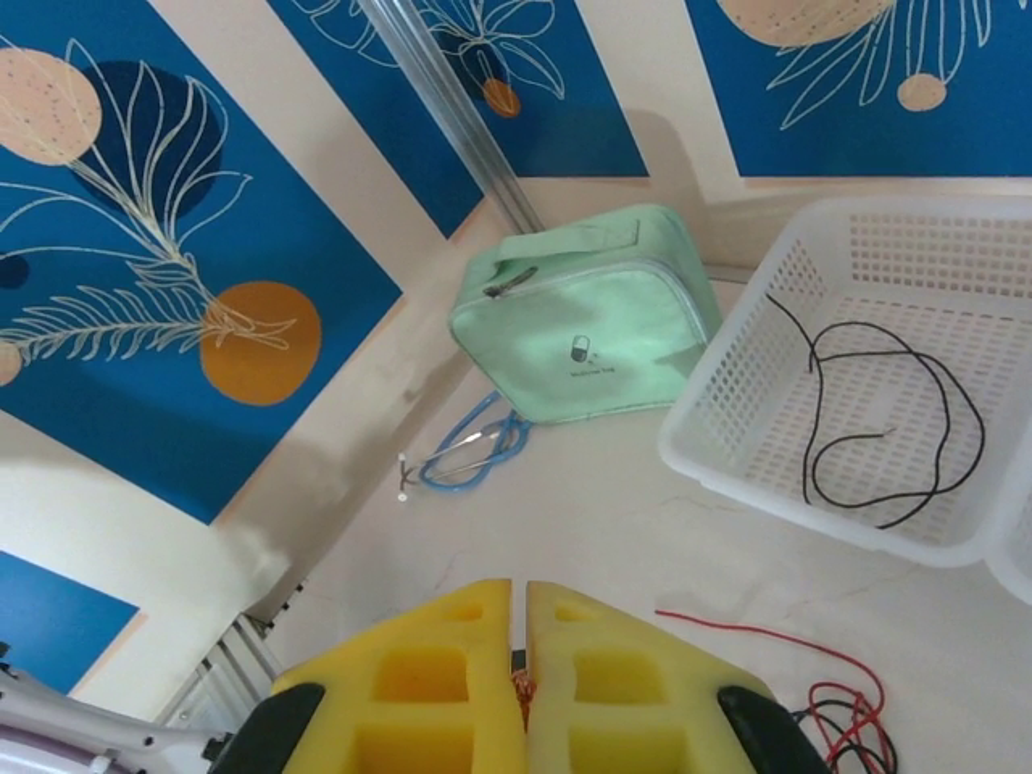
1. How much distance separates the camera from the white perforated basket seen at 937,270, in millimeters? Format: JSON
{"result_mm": 621}
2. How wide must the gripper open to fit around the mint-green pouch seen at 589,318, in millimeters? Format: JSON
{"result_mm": 264}
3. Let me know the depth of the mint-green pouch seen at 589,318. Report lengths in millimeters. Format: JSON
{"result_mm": 631}
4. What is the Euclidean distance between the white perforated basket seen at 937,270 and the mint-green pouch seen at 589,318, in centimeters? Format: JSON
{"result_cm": 34.7}
